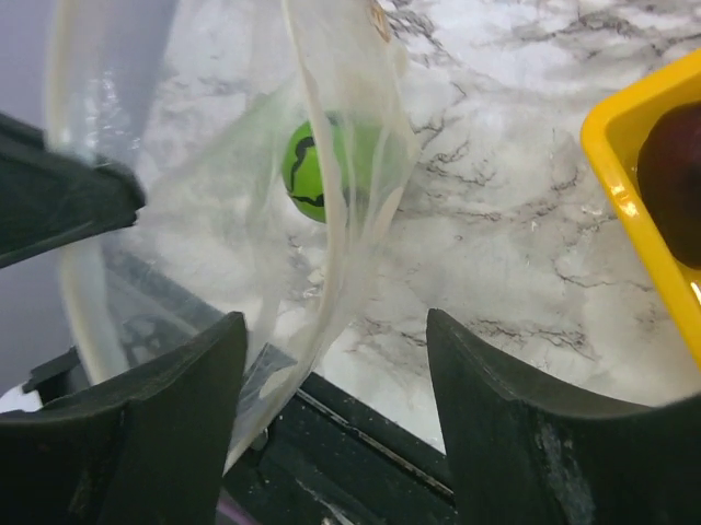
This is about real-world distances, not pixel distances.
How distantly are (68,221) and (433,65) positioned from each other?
287 millimetres

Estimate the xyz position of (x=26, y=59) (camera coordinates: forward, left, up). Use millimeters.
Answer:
(467, 359, 226)

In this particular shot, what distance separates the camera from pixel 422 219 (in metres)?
0.33

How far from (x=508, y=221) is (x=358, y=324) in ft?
0.46

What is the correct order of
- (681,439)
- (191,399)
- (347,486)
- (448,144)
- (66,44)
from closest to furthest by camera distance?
1. (681,439)
2. (191,399)
3. (66,44)
4. (448,144)
5. (347,486)

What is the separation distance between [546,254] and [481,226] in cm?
4.7

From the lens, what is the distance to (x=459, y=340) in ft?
0.35

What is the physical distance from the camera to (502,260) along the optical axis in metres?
0.29

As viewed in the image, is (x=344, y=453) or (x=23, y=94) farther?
(x=23, y=94)

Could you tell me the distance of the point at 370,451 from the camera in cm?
34.3

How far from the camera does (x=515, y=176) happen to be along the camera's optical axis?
0.956ft

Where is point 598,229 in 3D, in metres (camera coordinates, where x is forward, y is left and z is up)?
(0.263, -0.151, 0.022)

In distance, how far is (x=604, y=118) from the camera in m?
0.21

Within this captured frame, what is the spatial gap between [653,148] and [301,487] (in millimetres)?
355

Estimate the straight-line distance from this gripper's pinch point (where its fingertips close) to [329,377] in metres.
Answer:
0.23

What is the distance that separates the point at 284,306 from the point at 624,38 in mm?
319

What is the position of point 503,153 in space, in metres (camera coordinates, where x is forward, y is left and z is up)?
(0.297, -0.104, 0.077)

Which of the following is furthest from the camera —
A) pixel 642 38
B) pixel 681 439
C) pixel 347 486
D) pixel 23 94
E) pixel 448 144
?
pixel 23 94

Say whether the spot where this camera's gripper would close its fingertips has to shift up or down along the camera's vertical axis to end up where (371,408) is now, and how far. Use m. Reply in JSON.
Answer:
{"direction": "down", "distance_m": 0.095}

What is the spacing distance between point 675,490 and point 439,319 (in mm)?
94

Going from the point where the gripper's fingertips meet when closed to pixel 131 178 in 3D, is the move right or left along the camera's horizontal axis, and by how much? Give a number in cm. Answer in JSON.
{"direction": "left", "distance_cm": 6.3}

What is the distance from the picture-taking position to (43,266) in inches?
21.92

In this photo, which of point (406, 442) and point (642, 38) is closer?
point (642, 38)

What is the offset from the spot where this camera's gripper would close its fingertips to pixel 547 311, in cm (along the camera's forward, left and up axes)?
(12.7, -13.1, -1.0)

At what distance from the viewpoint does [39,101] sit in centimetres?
48.8

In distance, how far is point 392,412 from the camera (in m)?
0.33

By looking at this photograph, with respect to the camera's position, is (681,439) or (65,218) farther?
(65,218)
